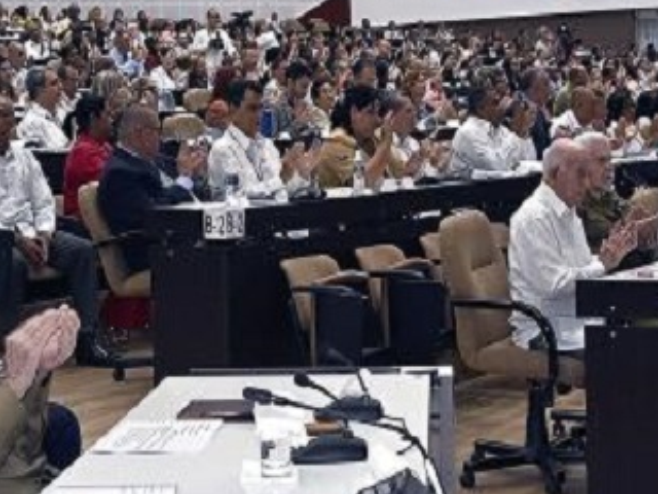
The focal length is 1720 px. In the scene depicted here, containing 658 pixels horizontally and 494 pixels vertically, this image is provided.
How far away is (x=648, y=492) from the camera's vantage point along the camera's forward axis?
5402mm

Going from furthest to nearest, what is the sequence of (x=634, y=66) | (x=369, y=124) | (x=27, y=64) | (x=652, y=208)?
1. (x=634, y=66)
2. (x=27, y=64)
3. (x=369, y=124)
4. (x=652, y=208)

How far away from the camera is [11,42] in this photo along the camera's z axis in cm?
1602

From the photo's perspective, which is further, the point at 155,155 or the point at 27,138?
the point at 27,138

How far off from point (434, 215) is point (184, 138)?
9.03ft

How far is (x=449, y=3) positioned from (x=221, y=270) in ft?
60.1

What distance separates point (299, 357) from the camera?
23.5 feet

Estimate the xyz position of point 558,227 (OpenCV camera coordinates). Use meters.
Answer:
(0.82, -0.07, 6.20)

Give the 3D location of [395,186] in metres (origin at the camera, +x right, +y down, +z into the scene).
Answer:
(0.34, -0.31, 8.82)

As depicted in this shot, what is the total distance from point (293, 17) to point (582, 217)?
1825 cm

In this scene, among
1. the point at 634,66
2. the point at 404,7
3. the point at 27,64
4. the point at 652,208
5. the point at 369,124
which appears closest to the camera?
the point at 652,208

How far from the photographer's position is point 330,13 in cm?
2600

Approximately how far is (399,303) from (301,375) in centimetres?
278

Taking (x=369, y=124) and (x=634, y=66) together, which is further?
(x=634, y=66)

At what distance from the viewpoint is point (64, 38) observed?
1911 cm

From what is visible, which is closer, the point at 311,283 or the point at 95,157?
the point at 311,283

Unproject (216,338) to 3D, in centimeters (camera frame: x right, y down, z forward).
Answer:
(-47, 38, 716)

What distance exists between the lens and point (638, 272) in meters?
5.64

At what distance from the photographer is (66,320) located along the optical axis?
3.44 metres

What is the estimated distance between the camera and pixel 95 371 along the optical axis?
8.29 m

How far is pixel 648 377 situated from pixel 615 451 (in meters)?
0.27

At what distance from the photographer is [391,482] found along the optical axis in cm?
274

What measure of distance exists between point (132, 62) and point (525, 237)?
12087 millimetres
